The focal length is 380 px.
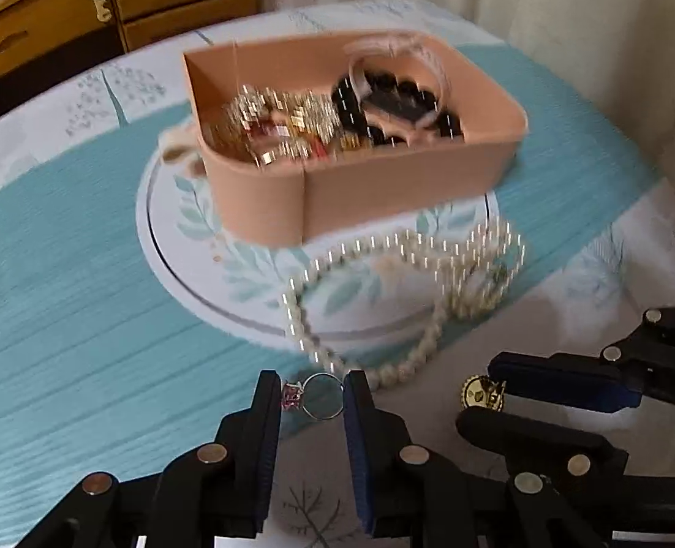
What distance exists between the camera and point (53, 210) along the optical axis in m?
0.176

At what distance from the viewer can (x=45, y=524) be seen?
4.5 centimetres

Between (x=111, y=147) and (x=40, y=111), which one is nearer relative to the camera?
(x=111, y=147)

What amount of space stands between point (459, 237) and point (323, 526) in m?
0.148

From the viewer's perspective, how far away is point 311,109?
213mm

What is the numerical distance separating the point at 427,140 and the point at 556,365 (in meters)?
0.158

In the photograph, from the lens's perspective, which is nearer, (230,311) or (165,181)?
(230,311)

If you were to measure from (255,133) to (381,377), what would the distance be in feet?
0.469

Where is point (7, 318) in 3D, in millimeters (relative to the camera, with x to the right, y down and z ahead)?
(-169, 21, 139)

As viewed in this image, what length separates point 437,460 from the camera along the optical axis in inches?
3.03

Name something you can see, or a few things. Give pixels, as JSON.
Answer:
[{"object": "silver ring", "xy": [324, 394]}]

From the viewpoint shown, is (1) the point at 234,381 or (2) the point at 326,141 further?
(2) the point at 326,141

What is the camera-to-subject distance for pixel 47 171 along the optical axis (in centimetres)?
19.3

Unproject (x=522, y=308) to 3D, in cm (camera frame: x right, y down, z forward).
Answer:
(9.1, 1.6, 16.9)

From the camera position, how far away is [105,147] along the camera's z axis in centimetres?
20.6

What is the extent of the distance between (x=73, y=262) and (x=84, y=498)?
144 millimetres

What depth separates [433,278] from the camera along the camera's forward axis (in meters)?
0.173

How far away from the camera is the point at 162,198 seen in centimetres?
18.5
